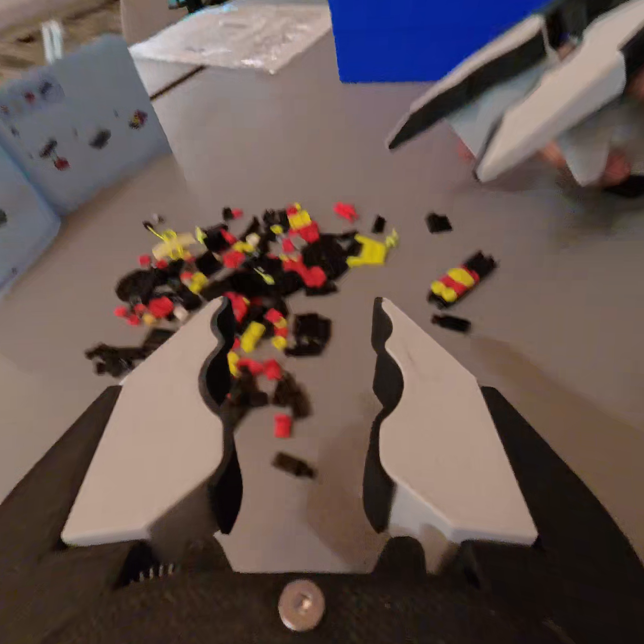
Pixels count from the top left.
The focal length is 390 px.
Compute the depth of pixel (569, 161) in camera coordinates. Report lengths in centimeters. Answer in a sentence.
The distance from the camera to pixel (569, 161) is 19.3cm.

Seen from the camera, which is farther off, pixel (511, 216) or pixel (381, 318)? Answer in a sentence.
Of pixel (511, 216) and pixel (381, 318), the one sitting further away is pixel (511, 216).

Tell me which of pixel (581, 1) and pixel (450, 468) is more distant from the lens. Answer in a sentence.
Seen from the camera, of pixel (581, 1) and pixel (450, 468) the further one is pixel (581, 1).

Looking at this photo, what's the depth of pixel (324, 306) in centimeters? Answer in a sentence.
From the lens, pixel (324, 306) is about 26.5cm away.

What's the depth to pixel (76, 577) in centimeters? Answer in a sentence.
The camera is separated from pixel (76, 577) by 5.4cm.

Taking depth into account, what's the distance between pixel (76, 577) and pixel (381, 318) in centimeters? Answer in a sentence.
Taking depth into account, pixel (76, 577) and pixel (381, 318) are 9.8cm apart.

